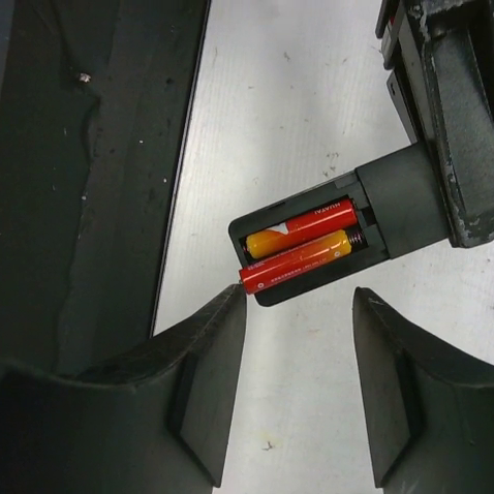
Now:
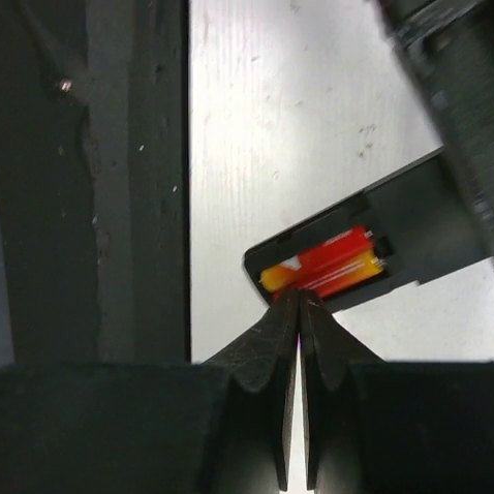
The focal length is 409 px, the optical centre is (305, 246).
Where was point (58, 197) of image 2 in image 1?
[52, 172]
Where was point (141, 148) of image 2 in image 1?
[140, 142]
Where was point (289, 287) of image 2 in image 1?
moved
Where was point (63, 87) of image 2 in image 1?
[81, 79]
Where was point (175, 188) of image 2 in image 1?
[165, 180]
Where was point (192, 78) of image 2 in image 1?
[197, 93]
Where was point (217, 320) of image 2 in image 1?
[184, 303]
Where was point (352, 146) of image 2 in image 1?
[320, 166]
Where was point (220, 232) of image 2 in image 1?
[200, 222]
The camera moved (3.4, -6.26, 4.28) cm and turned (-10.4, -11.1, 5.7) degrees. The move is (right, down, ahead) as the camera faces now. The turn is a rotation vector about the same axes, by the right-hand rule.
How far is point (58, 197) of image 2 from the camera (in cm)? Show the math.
Match in image 1: (52, 172)
Lens distortion: small
Without the rotation = (52, 172) rotated by (10.4, 11.1, -5.7) degrees = (134, 124)
Shift in x = 134 − 58 = 76 px
Pixels from centre = 134 − 305 = -171 px
Depth = (focal length × move right − pixels from centre × move ahead) / shift = (409 × 3.4 − (-171) × 4.28) / 76 = (1390.6 − (-731.88)) / 76 = 2122.48 / 76 = 27.9 cm
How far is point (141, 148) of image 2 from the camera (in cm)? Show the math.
Match in image 1: (140, 142)
Lens distortion: small
Without the rotation = (140, 142) rotated by (10.4, 11.1, -5.7) degrees = (207, 81)
Shift in y = 81 − 148 = -67 px
Pixels from centre = 81 − 246 = -165 px
Depth = (focal length × move down − pixels from centre × move ahead) / shift = (409 × (-6.26) − (-165) × 4.28) / (-67) = (-2560.34 − (-706.2)) / (-67) = -1854.14 / (-67) = 27.7 cm
